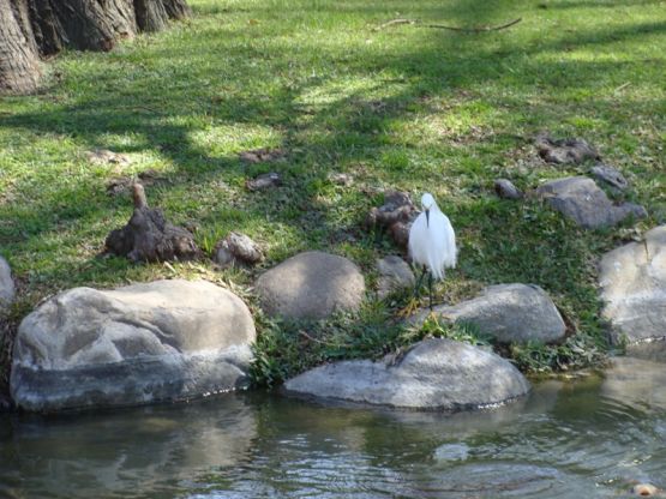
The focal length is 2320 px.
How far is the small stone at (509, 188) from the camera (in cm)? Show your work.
Edges: (496, 179), (516, 199)
True size ≈ 22.2 cm
Apparent size = sqrt((516 - 496)^2 + (199 - 179)^2) = 28 px
Depth = focal length * true size / apparent size = 2320 * 22.2 / 28 = 1839.4 cm
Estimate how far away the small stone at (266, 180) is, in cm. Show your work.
Edges: (246, 185), (281, 176)
True size ≈ 27.9 cm
Apparent size = sqrt((281 - 246)^2 + (185 - 176)^2) = 36 px
Depth = focal length * true size / apparent size = 2320 * 27.9 / 36 = 1798.0 cm
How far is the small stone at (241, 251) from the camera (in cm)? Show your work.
Edges: (212, 254), (263, 254)
True size ≈ 35.2 cm
Apparent size = 263 - 212 = 51 px
Depth = focal length * true size / apparent size = 2320 * 35.2 / 51 = 1601.3 cm
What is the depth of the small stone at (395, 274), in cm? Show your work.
Edges: (389, 255), (389, 295)
True size ≈ 28.6 cm
Apparent size = 295 - 255 = 40 px
Depth = focal length * true size / apparent size = 2320 * 28.6 / 40 = 1658.8 cm
